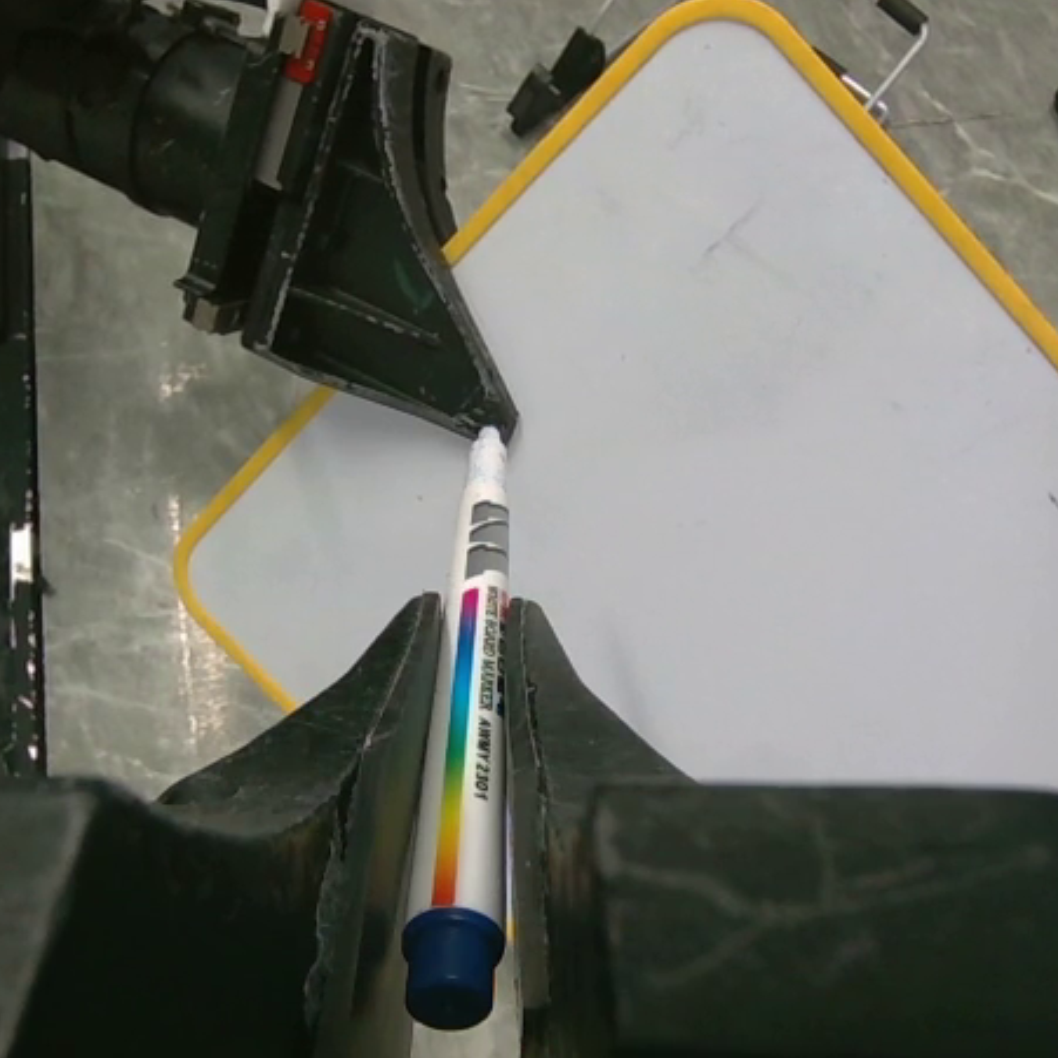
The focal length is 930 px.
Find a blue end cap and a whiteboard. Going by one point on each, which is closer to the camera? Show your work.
Blue end cap: at (453, 946), depth ≈ 8.8 cm
Whiteboard: at (845, 531), depth ≈ 27.8 cm
Compare the depths: 8.8 < 27.8
Closer to the camera: blue end cap
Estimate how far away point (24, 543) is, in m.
0.441
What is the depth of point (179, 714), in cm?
41.9
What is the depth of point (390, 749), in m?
0.092
